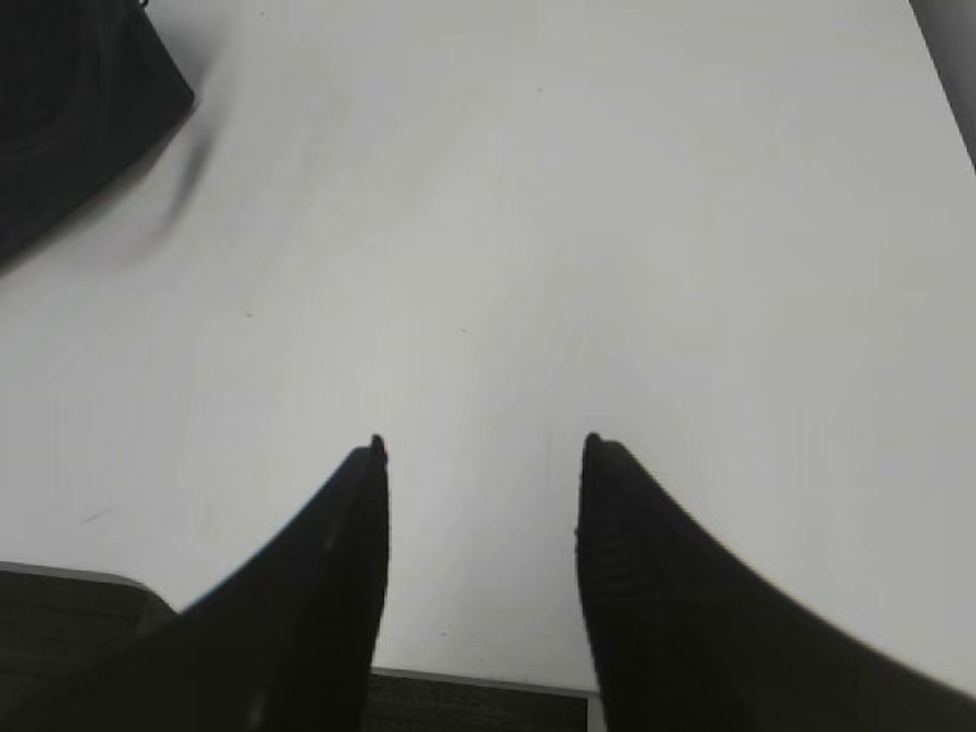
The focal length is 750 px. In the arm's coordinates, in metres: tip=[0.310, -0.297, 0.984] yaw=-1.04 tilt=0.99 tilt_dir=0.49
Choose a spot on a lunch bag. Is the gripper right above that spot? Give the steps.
Lunch bag: at (77, 122)
Spot straight below the gripper: (449, 684)
Offset right in the picture ≈ -0.185 m
Offset up in the picture ≈ 0.249 m
Picture right, in the arm's axes = (cos(yaw), sin(yaw)) = (cos(-1.04), sin(-1.04)) = (0.506, -0.862)
Picture up, in the arm's axes = (-sin(yaw), cos(yaw)) = (0.862, 0.506)
Move = offset right × picture right + offset up × picture up = -0.185 × (0.506, -0.862) + 0.249 × (0.862, 0.506) = (0.121, 0.285) m
Target = tip + move = (0.310, -0.297) + (0.121, 0.285) = (0.431, -0.012) m
Length of the move = √(0.121² + 0.285²) = 0.310 m
Lined up (within 0.02 m)? 0.310 ≥ 0.02, so no
